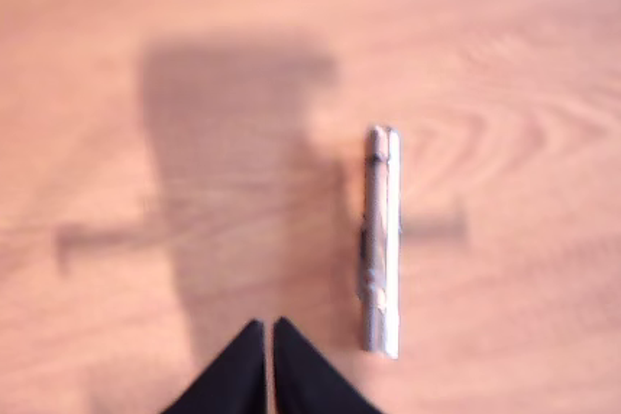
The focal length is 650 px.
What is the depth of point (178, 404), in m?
0.10
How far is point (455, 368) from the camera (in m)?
0.32
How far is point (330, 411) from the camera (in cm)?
9.3
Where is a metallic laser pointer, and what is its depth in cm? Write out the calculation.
Location: (378, 282)
Opposite edges: (378, 350), (381, 126)
Span in pixels = √((381 − 378)² + (350 − 126)²) = 224 px
Actual span ≈ 11.4 cm
Distance from the camera = focal length × actual span / span in pixels = 650 × 11.4 / 224 = 33.1 cm
